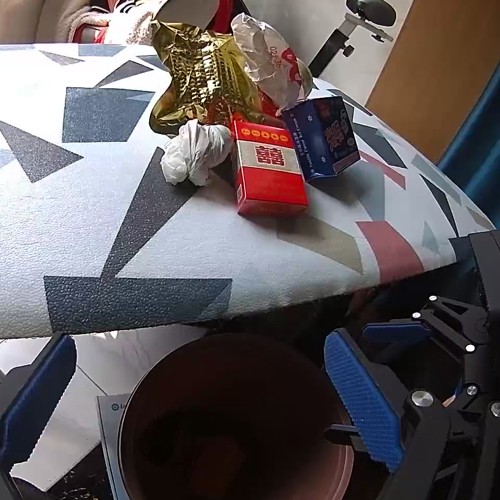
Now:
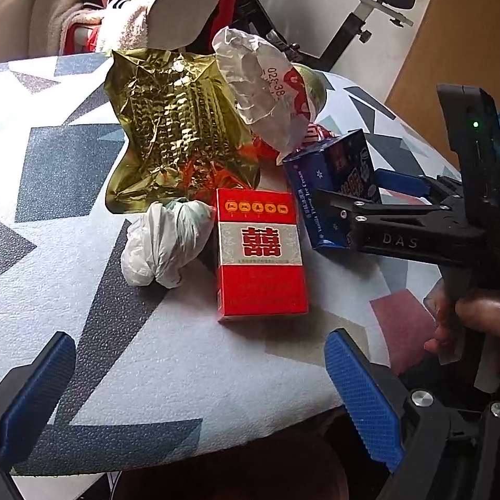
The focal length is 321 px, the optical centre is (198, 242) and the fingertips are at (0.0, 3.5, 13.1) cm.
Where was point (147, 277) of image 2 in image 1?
[183, 173]
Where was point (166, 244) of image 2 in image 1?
[200, 145]
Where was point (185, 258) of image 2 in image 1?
[214, 159]
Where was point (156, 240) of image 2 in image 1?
[193, 142]
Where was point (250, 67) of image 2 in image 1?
[258, 43]
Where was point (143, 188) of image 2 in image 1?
[177, 118]
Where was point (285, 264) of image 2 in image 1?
[288, 171]
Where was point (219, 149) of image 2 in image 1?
[234, 98]
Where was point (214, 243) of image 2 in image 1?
[233, 156]
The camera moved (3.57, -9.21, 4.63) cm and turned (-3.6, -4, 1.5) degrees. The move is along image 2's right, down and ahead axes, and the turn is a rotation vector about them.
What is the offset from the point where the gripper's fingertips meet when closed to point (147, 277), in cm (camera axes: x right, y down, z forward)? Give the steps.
In image 1: (183, 173)
Lens distortion: small
With the camera's turn undone = (183, 173) rotated by (3.6, 4, -1.5) degrees = (203, 152)
Shift in y = 152 - 277 = -125 px
Pixels from centre = 152 - 242 = -90 px
Depth = (focal length * move down - pixels from centre * move ahead) / shift = (321 * (-9.21) - (-90) * 4.63) / (-125) = (-2956.41 - (-416.7)) / (-125) = -2539.71 / (-125) = 20.3 cm
Right of the camera = (x - centre x) * depth / focal length = (147 - 198) * 20.3 / 321 = -3.2 cm
Down from the camera = (y - centre y) * depth / focal length = (277 - 242) * 20.3 / 321 = 2.2 cm
Offset = (right, down, depth) - fingertips = (-3.2, 2.2, 20.3) - (0.0, 3.5, 13.1) = (-3.2, -1.3, 7.2) cm
Is that point where the fingertips would close? no
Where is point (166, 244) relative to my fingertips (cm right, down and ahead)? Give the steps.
In image 1: (200, 145)
Lens distortion: small
With the camera's turn undone = (200, 145) rotated by (3.6, 4, -1.5) degrees = (220, 122)
Shift in y = 122 - 244 = -122 px
Pixels from centre = 122 - 242 = -120 px
Depth = (focal length * move down - pixels from centre * move ahead) / shift = (321 * (-9.21) - (-120) * 4.63) / (-122) = (-2956.41 - (-555.6)) / (-122) = -2400.81 / (-122) = 19.7 cm
Right of the camera = (x - centre x) * depth / focal length = (166 - 198) * 19.7 / 321 = -2.0 cm
Down from the camera = (y - centre y) * depth / focal length = (244 - 242) * 19.7 / 321 = 0.1 cm
Offset = (right, down, depth) - fingertips = (-2.0, 0.1, 19.7) - (0.0, 3.5, 13.1) = (-2.0, -3.4, 6.6) cm
Is that point where the fingertips would close? no
